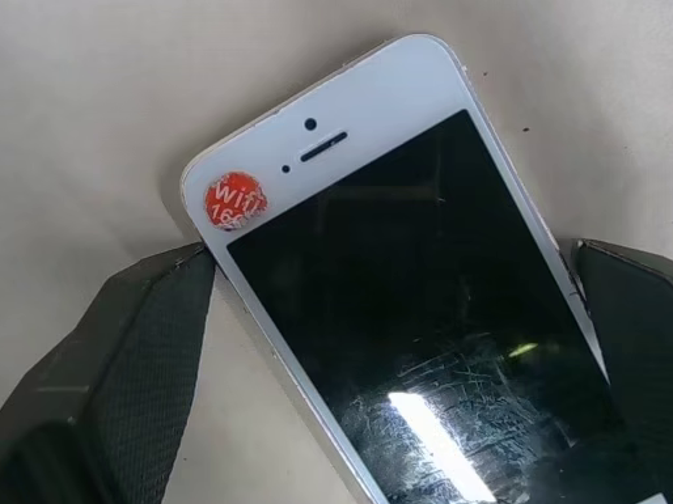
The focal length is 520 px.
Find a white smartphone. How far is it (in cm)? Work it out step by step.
Position in the image: (468, 401)
Edge pixels: (311, 409), (567, 274)
Size in the image = sqrt((567 - 311)^2 + (409 - 274)^2) = 289 px
Actual size: about 5.6 cm
Depth = focal length * actual size / size in the image = 520 * 5.6 / 289 = 10.1 cm
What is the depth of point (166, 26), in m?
0.094
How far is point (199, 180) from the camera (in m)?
0.095
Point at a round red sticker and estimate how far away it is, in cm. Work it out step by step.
Position in the image: (235, 200)
Edge pixels: (210, 218), (258, 182)
Size in the image = sqrt((258 - 210)^2 + (218 - 182)^2) = 60 px
Actual size: about 1.1 cm
Depth = focal length * actual size / size in the image = 520 * 1.1 / 60 = 9.5 cm
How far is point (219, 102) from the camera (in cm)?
9.6
